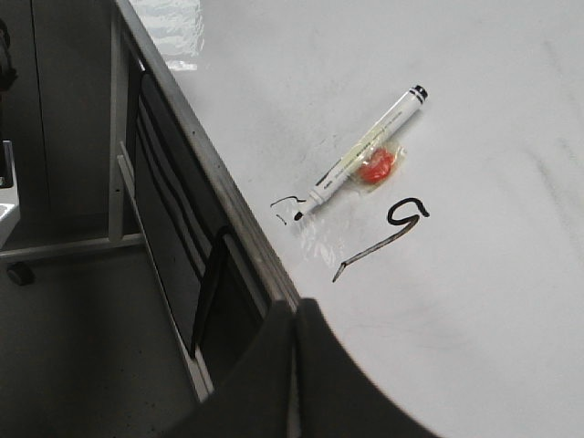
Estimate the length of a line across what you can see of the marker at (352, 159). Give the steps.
True size ≈ 14.8 cm
Endpoints: (294, 218), (424, 88)
Apparent size = √((424 - 294)² + (218 - 88)²) = 184 px
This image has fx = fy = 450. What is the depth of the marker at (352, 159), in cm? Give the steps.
Distance = focal length · true size / apparent size = 450 · 14.8 / 184 = 36.2 cm
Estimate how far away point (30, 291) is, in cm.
133.6
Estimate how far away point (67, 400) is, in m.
1.133
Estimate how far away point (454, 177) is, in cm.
32.1
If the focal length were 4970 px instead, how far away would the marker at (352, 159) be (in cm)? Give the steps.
Distance = focal length · true size / apparent size = 4970 · 14.8 / 184 = 399.8 cm
